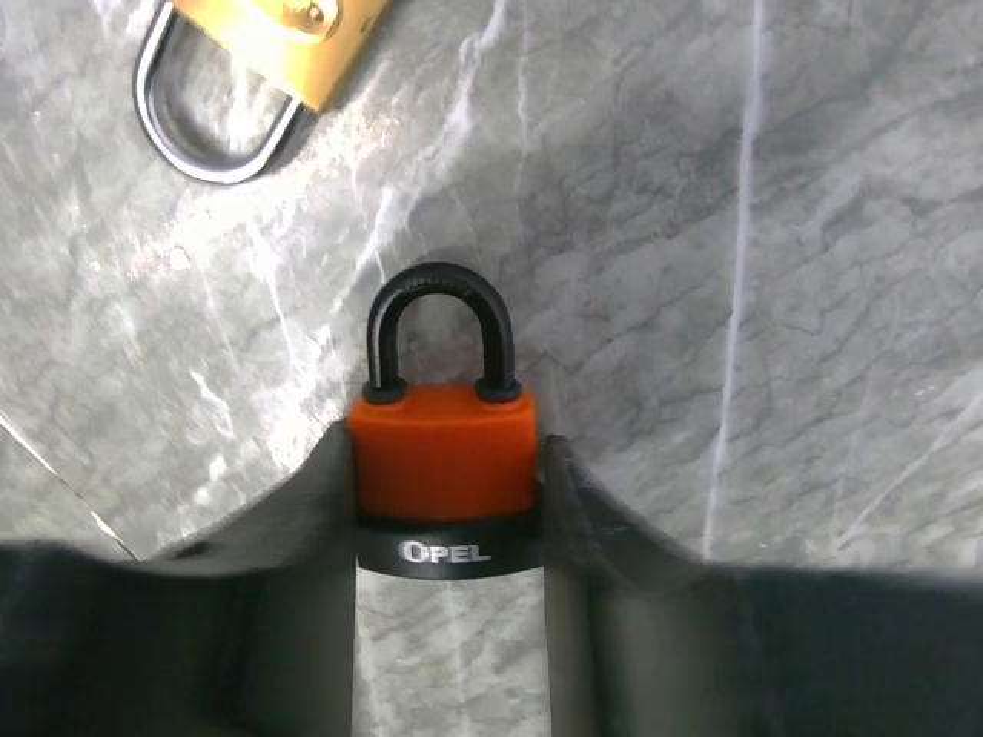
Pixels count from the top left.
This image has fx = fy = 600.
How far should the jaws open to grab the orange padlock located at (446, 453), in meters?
about 0.040 meters
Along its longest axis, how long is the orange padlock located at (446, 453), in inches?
about 2.7 inches
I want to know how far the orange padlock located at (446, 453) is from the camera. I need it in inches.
about 5.1 inches
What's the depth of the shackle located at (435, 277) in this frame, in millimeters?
about 126 millimeters
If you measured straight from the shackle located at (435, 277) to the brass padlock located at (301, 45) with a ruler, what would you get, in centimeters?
about 4.9 centimeters
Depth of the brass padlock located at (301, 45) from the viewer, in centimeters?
about 10.5 centimeters
